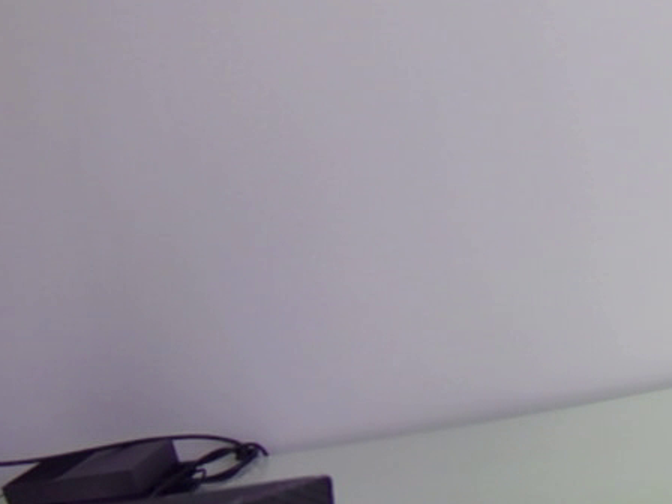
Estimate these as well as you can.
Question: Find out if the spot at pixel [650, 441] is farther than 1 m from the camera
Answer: No

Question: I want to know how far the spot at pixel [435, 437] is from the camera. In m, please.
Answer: The spot at pixel [435, 437] sits about 0.771 m away.

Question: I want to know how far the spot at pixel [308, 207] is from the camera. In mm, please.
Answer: It's roughly 835 mm from the lens.

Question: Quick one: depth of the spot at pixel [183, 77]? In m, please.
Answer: The camera is 0.862 m from the spot at pixel [183, 77].

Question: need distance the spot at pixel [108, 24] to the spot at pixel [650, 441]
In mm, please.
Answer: My estimate is 856 mm.

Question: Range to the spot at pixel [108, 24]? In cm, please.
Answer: Its depth is about 88.8 cm.

